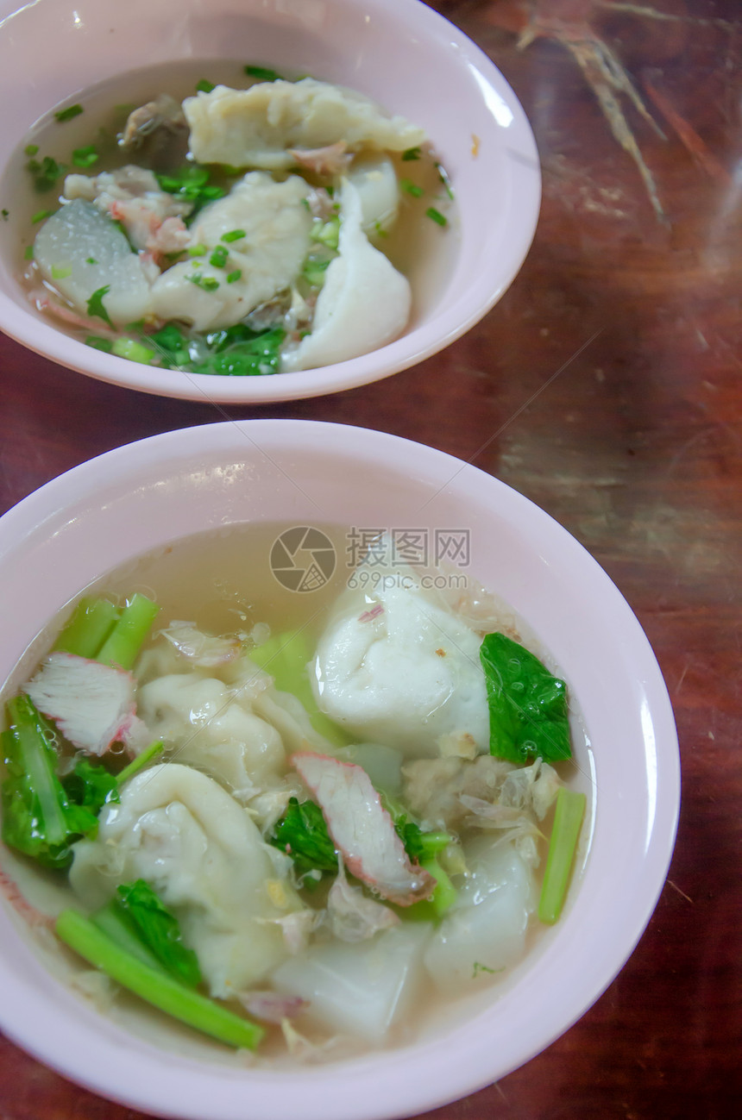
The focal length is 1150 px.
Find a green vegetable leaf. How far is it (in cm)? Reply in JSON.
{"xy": [524, 703], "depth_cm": 28.7}
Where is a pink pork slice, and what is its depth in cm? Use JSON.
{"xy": [363, 829], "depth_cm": 27.0}
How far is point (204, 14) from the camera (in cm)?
42.0
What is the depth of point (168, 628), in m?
0.305
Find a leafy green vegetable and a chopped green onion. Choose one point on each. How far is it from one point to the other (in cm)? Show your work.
Leafy green vegetable: at (156, 984), depth ≈ 24.9 cm
Chopped green onion: at (561, 853), depth ≈ 27.1 cm
Offset across the image ≈ 9.4 cm
Depth offset = 27.1 - 24.9 = 2.2 cm
Straight-line distance = sqrt(offset across the image^2 + depth offset^2) = sqrt(9.4^2 + 2.2^2) = 9.7 cm
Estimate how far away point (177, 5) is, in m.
0.418
